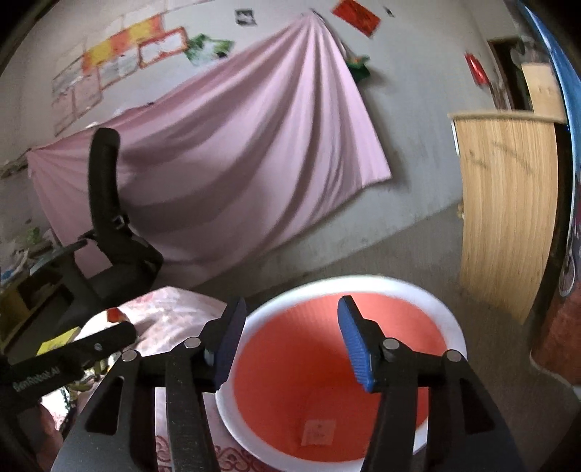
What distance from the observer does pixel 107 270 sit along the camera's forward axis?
0.800m

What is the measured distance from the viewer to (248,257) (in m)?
1.120

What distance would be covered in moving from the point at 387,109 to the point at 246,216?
1101 mm

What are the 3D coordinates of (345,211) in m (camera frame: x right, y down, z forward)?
(0.332, -0.173, 1.249)

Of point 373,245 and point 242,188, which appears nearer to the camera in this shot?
point 242,188

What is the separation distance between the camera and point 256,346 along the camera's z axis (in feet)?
0.909

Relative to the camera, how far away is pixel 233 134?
941 mm

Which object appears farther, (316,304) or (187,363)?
(316,304)

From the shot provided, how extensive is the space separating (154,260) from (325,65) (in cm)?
125.7

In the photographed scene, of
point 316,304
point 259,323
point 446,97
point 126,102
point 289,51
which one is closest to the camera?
point 259,323

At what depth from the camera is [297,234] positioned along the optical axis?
1207mm

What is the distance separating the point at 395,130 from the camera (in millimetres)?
1193

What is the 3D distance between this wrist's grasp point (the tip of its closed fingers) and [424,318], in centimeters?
20.9

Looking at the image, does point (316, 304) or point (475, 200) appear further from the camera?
point (475, 200)

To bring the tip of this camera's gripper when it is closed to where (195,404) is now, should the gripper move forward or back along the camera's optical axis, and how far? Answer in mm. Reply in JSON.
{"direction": "back", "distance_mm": 80}

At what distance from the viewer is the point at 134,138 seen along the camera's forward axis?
0.775m

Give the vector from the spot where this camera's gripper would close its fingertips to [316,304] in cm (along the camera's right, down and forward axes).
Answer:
(4.2, 6.0, 20.4)

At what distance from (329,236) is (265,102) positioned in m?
0.807

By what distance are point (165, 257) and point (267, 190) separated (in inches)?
23.78

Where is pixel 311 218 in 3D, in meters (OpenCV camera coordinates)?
(0.119, -0.121, 1.155)

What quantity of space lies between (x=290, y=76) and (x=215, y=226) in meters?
0.854

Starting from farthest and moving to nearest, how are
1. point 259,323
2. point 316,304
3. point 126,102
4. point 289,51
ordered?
point 289,51
point 126,102
point 316,304
point 259,323

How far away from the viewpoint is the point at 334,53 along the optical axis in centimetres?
89.8

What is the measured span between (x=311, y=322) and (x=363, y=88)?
1.345 m

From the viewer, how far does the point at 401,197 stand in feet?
4.369

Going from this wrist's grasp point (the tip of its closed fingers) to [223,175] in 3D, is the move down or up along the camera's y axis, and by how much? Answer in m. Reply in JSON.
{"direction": "up", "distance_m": 0.339}

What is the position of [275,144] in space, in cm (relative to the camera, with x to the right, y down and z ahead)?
(-6.4, -47.6, 101.7)
